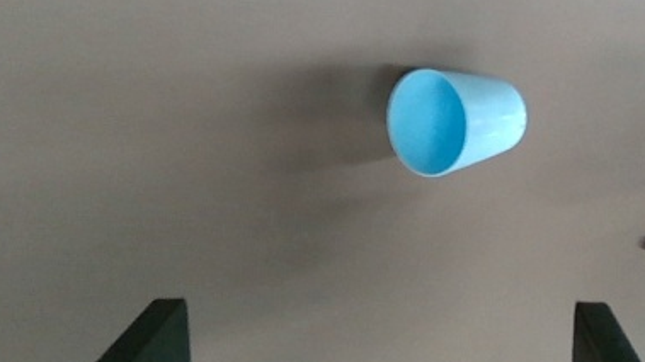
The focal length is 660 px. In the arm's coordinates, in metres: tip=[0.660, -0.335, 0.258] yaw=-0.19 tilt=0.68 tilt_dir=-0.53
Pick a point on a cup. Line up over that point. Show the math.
Cup: at (453, 121)
Going straight down, the gripper lands at: (114, 102)
Error right in the picture ≈ 0.187 m
Error up in the picture ≈ -0.036 m
Picture right, in the arm's axes = (cos(yaw), sin(yaw)) = (cos(-0.19), sin(-0.19)) = (0.982, -0.189)
Picture up, in the arm's axes = (-sin(yaw), cos(yaw)) = (0.189, 0.982)
Move = error right · picture right + error up · picture up = 0.187 · (0.982, -0.189) + (-0.036) · (0.189, 0.982) = (0.177, -0.071) m
Target = tip + move = (0.660, -0.335) + (0.177, -0.071) = (0.837, -0.406) m
Distance to move = √(0.177² + (-0.071)²) = 0.191 m
Lined up before the move (within 0.02 m)? 0.191 ≥ 0.02, so no
